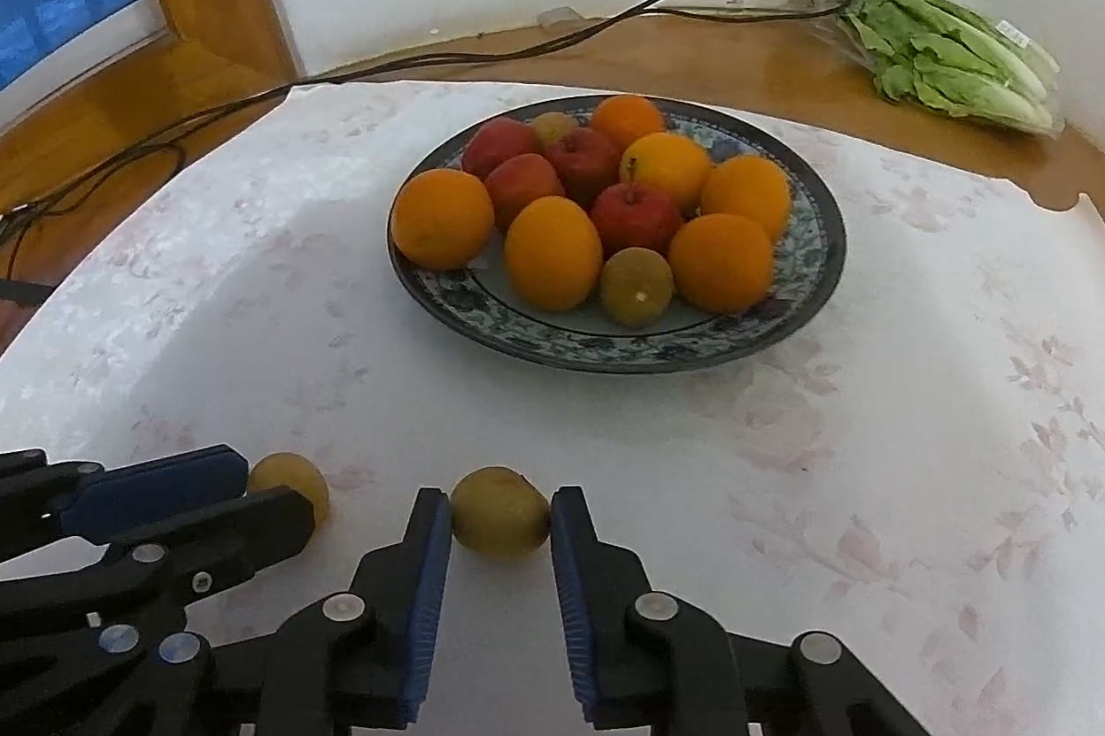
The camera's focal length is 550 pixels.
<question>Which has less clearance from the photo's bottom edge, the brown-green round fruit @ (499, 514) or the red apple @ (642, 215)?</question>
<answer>the brown-green round fruit</answer>
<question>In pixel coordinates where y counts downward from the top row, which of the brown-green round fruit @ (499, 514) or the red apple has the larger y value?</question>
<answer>the brown-green round fruit</answer>
